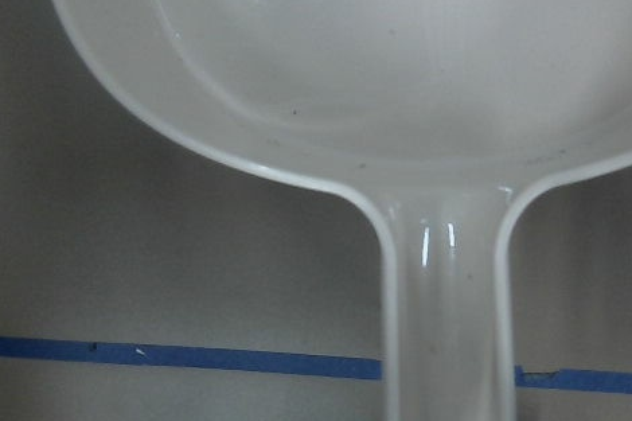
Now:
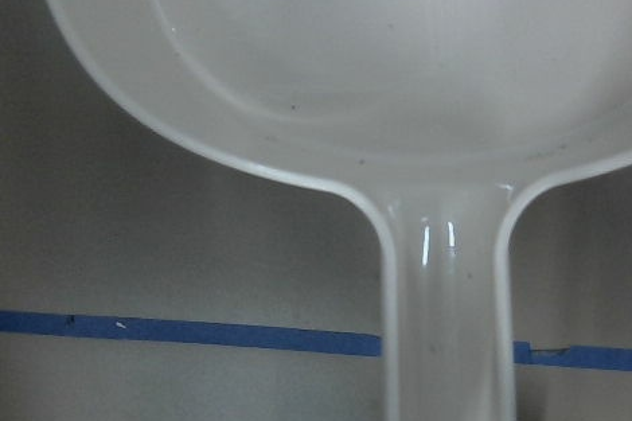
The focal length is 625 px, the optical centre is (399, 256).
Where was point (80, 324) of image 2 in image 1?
[101, 351]
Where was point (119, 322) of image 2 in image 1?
[138, 348]
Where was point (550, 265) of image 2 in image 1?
[541, 294]
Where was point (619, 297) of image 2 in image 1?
[605, 323]
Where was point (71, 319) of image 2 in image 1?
[94, 346]
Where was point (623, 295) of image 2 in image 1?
[609, 321]
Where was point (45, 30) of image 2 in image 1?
[75, 80]
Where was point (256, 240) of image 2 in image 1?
[267, 271]
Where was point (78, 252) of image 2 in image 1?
[101, 283]
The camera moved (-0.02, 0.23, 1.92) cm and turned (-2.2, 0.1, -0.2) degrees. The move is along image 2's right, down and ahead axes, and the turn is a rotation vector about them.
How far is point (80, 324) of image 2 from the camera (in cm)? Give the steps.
In image 1: (101, 351)
Lens distortion: small
Without the rotation = (101, 351) rotated by (2.2, -0.1, 0.2) degrees = (101, 326)
Disparity in x = 101 - 80 = 21 px
Pixels from centre = 101 - 399 = -298 px
Depth = (focal length * move right - pixels from centre * move ahead) / disparity = (625 * (-0.02) - (-298) * 1.92) / 21 = (-12.5 - (-572.16)) / 21 = 559.66 / 21 = 26.7 cm
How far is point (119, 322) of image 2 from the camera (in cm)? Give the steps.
In image 1: (138, 348)
Lens distortion: small
Without the rotation = (138, 348) rotated by (2.2, -0.1, 0.2) degrees = (138, 323)
Disparity in x = 138 - 119 = 19 px
Pixels from centre = 138 - 399 = -261 px
Depth = (focal length * move right - pixels from centre * move ahead) / disparity = (625 * (-0.02) - (-261) * 1.92) / 19 = (-12.5 - (-501.12)) / 19 = 488.62 / 19 = 25.7 cm
